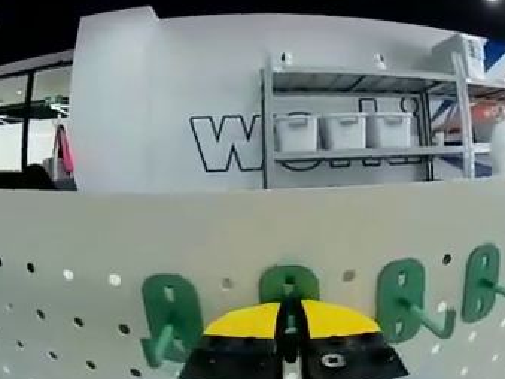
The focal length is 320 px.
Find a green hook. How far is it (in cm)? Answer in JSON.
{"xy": [288, 285], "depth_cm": 12.0}
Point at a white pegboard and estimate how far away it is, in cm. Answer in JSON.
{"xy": [24, 267], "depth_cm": 11.0}
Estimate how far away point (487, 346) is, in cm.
13.4
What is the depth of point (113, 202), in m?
0.118
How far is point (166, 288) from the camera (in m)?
0.118
